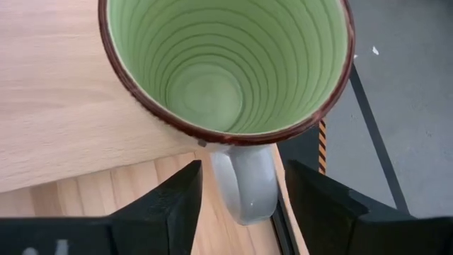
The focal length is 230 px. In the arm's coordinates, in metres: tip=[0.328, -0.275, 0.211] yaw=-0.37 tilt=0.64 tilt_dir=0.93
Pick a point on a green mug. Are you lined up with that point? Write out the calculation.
Green mug: pixel (226, 63)
Going straight down, the gripper lands at: (246, 167)
Gap right in the picture ≈ -0.007 m
Gap up in the picture ≈ 0.060 m
Picture right, in the arm's axes = (cos(yaw), sin(yaw)) = (cos(-0.37), sin(-0.37)) = (0.932, -0.362)
Picture up, in the arm's axes = (-sin(yaw), cos(yaw)) = (0.362, 0.932)
Move = gap right * picture right + gap up * picture up = -0.007 * (0.932, -0.362) + 0.060 * (0.362, 0.932) = (0.015, 0.058) m
New position = tip + move = (0.328, -0.275) + (0.015, 0.058) = (0.343, -0.217) m
Length of the move = sqrt(0.015^2 + 0.058^2) = 0.060 m
Lined up (within 0.02 m)? 0.060 >= 0.02, so no
